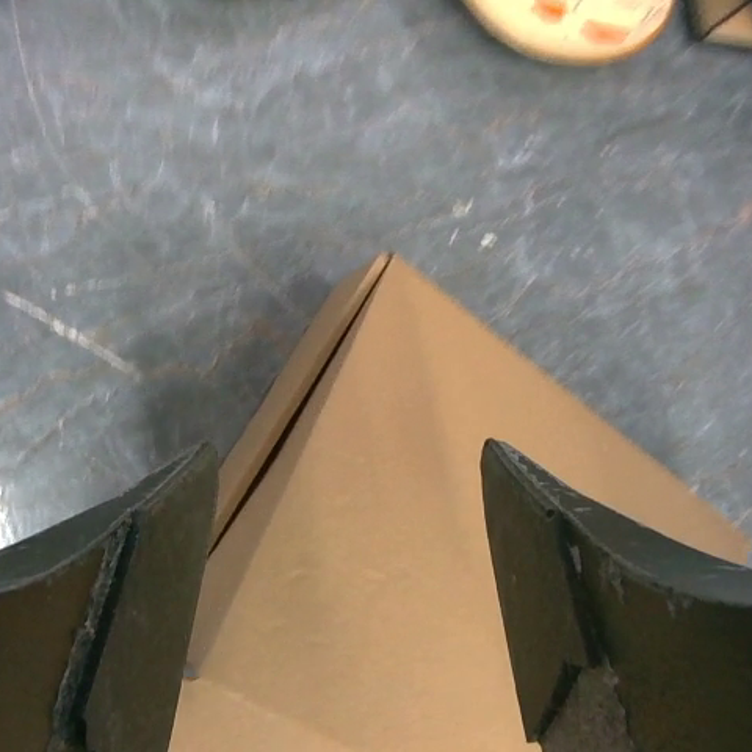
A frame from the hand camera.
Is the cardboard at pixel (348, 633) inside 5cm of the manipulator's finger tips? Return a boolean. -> false
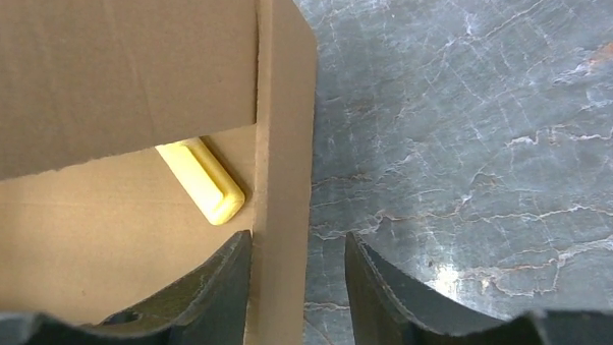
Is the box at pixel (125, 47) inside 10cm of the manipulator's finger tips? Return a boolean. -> true
